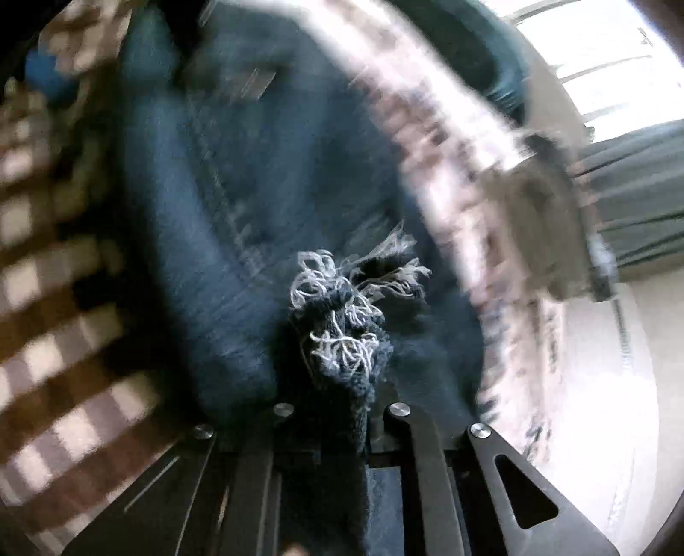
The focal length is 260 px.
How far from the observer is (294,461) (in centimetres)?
6.4

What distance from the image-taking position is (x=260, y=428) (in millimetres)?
69

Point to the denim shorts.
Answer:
(223,222)

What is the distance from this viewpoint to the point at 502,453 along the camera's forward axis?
0.06 meters

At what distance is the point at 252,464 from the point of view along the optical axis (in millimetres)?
56

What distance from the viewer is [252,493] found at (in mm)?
46

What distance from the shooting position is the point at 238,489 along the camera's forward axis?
0.05 m

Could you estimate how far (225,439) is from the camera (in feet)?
0.22

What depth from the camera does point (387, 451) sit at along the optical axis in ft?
0.22
